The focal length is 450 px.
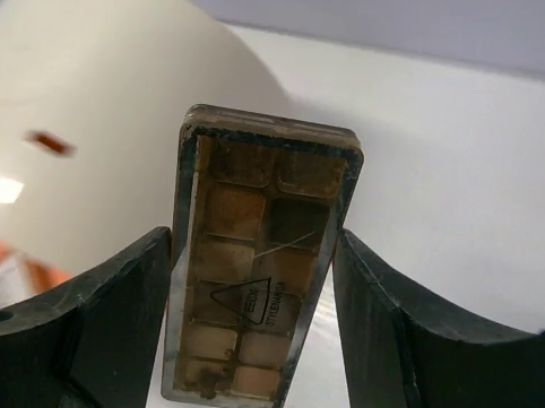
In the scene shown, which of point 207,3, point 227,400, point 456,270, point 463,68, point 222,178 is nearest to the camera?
point 222,178

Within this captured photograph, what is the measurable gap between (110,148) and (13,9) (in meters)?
0.105

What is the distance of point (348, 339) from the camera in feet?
0.383

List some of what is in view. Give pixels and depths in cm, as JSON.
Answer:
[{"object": "brown palette", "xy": [259, 253], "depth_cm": 14.2}]

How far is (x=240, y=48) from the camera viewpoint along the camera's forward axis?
261mm

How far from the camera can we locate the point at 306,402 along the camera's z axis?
38.4cm

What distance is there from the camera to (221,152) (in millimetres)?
123

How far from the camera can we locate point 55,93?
22.9 cm

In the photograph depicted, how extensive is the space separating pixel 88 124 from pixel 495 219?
319mm

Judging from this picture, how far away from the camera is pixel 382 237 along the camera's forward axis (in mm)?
396

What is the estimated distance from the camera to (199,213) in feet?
0.444

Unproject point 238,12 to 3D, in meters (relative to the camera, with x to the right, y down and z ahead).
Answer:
(-0.038, -0.212, 0.481)

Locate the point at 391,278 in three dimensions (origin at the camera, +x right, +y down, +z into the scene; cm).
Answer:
(2.7, 1.7, 10.0)

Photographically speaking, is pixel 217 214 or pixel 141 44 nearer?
pixel 217 214

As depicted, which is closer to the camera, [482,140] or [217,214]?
[217,214]

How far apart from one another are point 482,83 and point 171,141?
299 millimetres

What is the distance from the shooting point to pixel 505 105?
38.7cm

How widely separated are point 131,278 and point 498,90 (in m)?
0.391
